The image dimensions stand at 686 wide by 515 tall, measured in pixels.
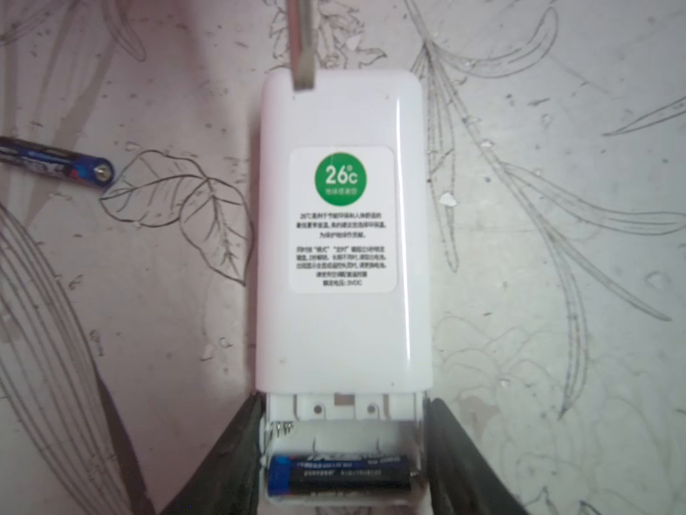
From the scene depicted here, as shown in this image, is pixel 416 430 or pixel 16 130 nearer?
pixel 416 430

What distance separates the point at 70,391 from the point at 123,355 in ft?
0.074

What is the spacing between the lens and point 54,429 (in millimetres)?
105

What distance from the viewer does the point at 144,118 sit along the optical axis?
115 mm

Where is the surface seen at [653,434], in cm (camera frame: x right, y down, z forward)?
(10.1, 5.4, 9.5)

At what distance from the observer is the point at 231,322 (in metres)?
0.105

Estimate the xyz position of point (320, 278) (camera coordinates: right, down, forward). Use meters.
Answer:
(-0.007, 0.006, 0.086)

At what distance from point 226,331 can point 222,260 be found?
2.4 centimetres

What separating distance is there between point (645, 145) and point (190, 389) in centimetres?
18.3

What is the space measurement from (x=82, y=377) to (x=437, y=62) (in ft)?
0.566

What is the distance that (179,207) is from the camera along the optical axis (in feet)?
0.362

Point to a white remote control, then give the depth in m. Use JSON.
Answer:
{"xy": [340, 231], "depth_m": 0.087}

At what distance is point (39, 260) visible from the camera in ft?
0.365

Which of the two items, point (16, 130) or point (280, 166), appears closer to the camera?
point (280, 166)

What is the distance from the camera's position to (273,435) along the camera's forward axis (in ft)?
0.294

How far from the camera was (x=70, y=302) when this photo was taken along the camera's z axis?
0.109 metres

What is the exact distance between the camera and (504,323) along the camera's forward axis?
0.100 metres
